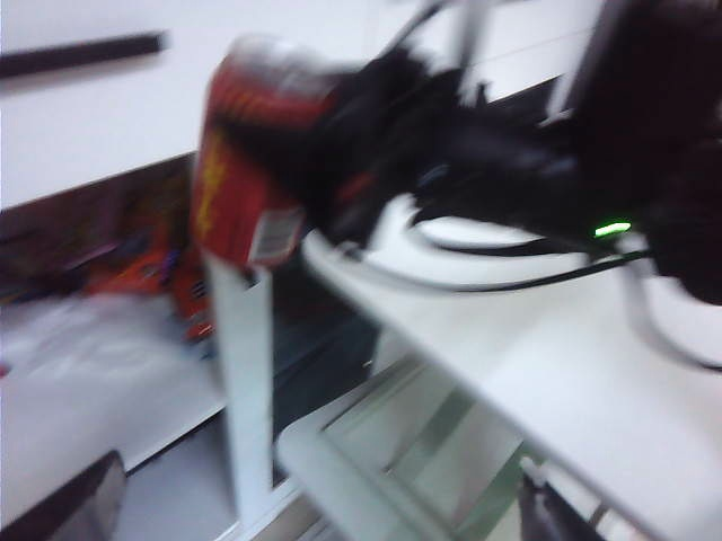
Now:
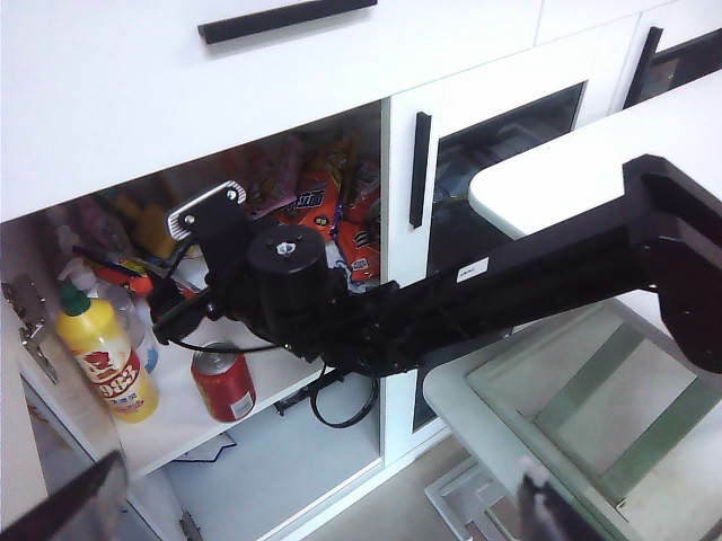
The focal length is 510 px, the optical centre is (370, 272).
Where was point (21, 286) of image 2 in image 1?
out of view
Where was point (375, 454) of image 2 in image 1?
[231, 520]
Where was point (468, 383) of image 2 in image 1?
[324, 438]
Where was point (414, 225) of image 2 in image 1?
[251, 282]
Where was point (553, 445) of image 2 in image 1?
[410, 500]
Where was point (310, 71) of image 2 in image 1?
[91, 120]
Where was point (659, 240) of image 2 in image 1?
moved
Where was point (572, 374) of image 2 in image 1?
[427, 418]
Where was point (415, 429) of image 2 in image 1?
[272, 490]
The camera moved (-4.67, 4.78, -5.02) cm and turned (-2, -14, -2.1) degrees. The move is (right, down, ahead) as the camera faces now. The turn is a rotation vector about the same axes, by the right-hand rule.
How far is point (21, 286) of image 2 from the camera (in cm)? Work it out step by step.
Same point in image 1: out of view, so can't triangulate
Depth ~ 47.6 cm
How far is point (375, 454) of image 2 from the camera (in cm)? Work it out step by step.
Same point in image 1: (231, 520)
Lens distortion: small
Without the rotation = (231, 520) rotated by (2, 14, 2.1) degrees = (352, 487)
Shift in y = 487 - 454 = 33 px
Pixels from centre = 487 - 272 = 215 px
Depth = (focal length * move down - pixels from centre * move ahead) / shift = (510 * 4.78 - 215 * (-5.02)) / 33 = (2437.8 - (-1079.3)) / 33 = 3517.1 / 33 = 106.6 cm
